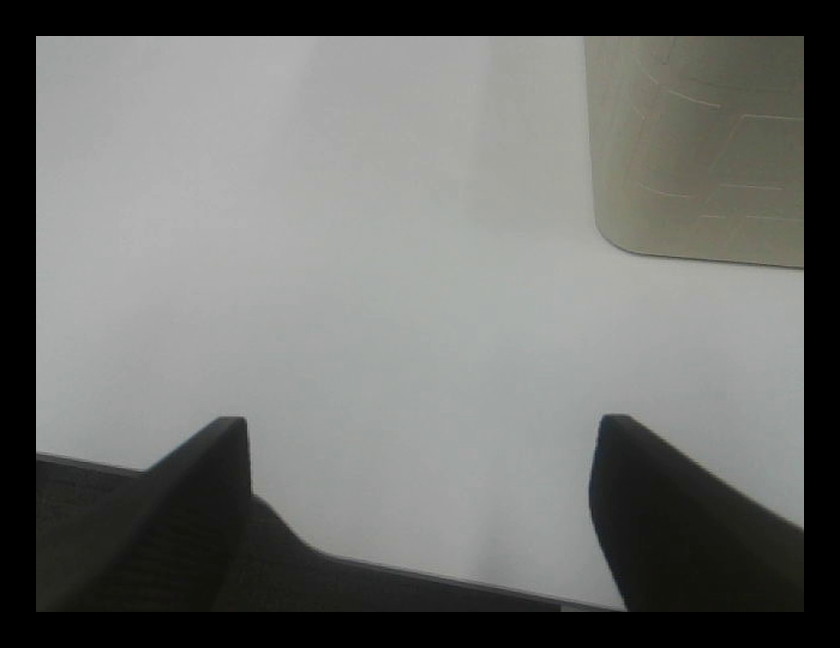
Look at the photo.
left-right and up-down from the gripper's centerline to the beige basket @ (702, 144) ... right by 0.148 m, up by 0.038 m
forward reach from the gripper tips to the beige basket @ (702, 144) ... 0.212 m
